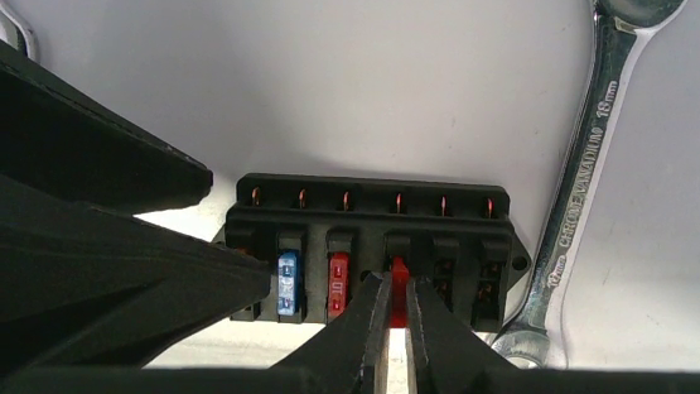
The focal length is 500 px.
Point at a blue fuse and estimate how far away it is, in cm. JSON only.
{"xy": [286, 263], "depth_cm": 15.0}
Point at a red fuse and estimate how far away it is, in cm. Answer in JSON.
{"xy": [337, 278], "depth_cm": 15.2}
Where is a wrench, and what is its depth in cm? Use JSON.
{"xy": [632, 8], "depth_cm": 15.7}
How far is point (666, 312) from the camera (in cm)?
19.3
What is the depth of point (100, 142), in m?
0.14
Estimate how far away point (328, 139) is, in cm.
17.3
